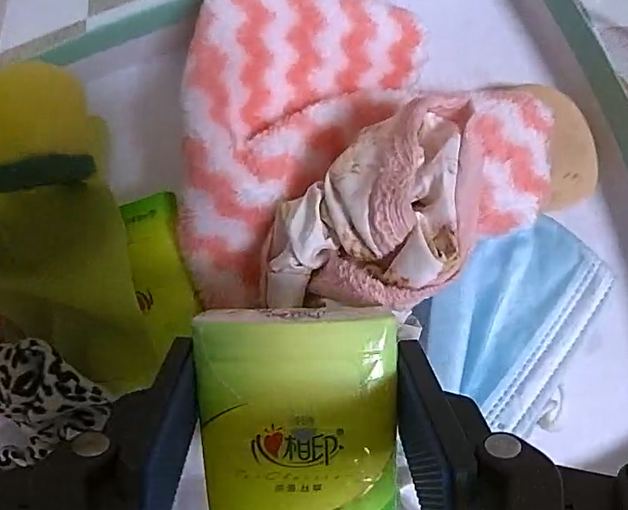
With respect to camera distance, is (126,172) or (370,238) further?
(126,172)

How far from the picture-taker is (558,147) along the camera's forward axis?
0.160 meters

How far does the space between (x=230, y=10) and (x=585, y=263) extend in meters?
0.139

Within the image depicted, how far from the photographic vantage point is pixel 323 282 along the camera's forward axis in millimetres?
133

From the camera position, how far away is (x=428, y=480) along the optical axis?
0.272 ft

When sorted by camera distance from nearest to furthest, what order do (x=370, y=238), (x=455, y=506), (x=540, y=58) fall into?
(x=455, y=506)
(x=370, y=238)
(x=540, y=58)

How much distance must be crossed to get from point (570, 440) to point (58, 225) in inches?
7.62

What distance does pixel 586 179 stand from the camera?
0.527 ft

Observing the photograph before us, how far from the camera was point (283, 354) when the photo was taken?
0.337 feet

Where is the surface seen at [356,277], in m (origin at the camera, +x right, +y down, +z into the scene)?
(0.011, 0.006, 0.128)

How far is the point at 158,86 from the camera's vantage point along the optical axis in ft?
0.657

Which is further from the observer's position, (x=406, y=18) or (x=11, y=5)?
(x=11, y=5)

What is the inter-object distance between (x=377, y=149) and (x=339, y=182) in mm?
13

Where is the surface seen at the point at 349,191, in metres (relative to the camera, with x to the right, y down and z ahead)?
(0.009, -0.016, 0.125)

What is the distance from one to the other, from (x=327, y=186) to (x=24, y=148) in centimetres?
7.9

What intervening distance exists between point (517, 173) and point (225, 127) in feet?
0.287

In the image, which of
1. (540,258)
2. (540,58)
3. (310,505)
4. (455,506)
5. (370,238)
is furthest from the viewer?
(540,58)

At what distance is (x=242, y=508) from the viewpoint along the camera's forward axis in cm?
10.1

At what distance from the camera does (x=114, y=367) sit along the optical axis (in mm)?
145

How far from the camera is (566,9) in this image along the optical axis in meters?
0.166

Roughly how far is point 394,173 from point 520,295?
64 millimetres

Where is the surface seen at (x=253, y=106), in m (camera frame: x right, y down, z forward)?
(-0.019, -0.047, 0.151)
